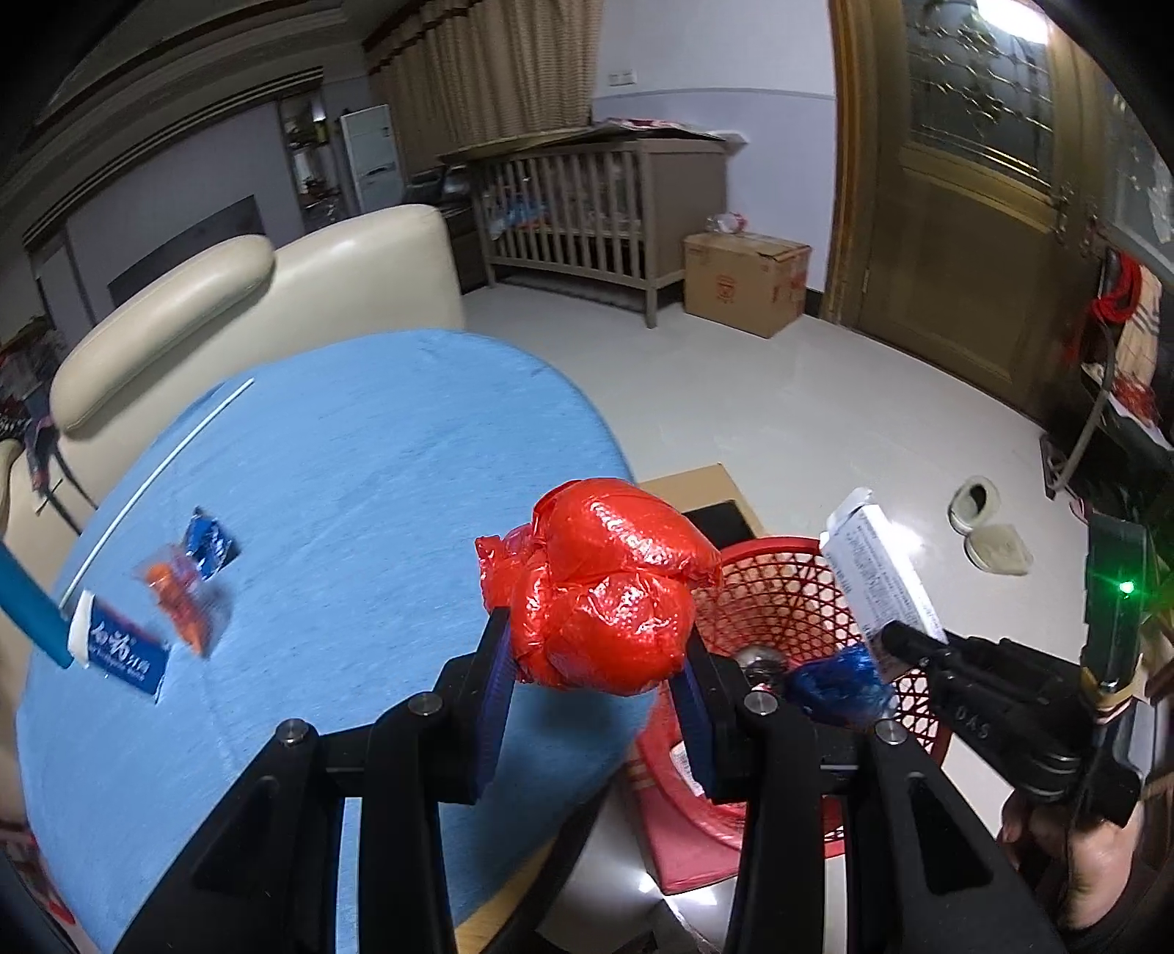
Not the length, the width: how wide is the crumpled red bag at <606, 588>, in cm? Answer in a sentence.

A grasp on the crumpled red bag at <606, 588> requires a jaw opening of about 5.2 centimeters.

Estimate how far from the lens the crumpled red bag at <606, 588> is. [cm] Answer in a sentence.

From the lens, the crumpled red bag at <606, 588> is about 9.8 centimeters away.

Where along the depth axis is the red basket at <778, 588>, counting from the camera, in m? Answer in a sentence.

Measured from the camera, the red basket at <778, 588> is 0.358 meters away.

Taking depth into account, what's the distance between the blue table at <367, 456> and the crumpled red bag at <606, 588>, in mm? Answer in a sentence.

From the blue table at <367, 456> to the crumpled red bag at <606, 588> it is 361 millimeters.

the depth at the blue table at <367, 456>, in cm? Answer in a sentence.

Seen from the camera, the blue table at <367, 456> lies at a depth of 38.6 centimeters.

